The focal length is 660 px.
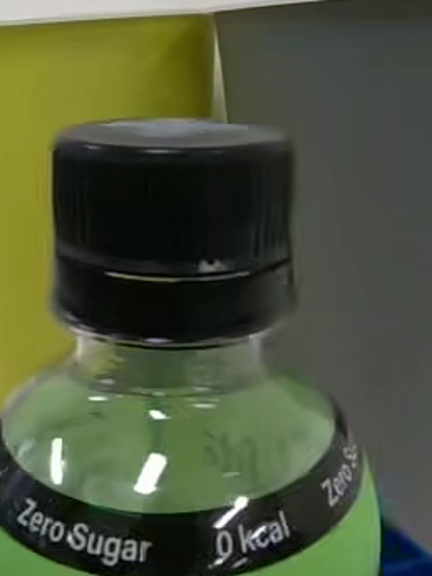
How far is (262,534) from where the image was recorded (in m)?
0.089

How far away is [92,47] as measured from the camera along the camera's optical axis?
0.261m

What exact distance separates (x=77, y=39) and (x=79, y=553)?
0.718 ft

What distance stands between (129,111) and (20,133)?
0.047m

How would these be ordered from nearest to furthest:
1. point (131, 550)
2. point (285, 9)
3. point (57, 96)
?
point (131, 550), point (285, 9), point (57, 96)

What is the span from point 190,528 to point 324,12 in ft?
0.544

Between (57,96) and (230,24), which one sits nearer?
(230,24)

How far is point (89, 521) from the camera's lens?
0.087m

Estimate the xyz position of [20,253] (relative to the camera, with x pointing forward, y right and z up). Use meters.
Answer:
(0.290, -0.087, 0.015)

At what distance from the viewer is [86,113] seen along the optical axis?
270 mm

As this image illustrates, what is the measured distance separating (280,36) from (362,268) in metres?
0.083

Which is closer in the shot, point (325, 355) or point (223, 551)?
point (223, 551)

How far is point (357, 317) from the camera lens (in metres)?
0.246

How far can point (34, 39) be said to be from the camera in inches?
9.84

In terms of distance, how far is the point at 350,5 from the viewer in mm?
195

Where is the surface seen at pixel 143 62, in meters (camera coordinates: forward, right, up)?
(0.277, -0.031, 0.094)

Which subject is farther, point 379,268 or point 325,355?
point 325,355

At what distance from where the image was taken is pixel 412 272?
0.750 ft

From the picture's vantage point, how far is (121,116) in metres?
0.280

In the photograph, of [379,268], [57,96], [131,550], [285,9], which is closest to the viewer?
[131,550]

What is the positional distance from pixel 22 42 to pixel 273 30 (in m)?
0.098

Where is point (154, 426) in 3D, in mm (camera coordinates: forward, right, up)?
(92, -9, -20)
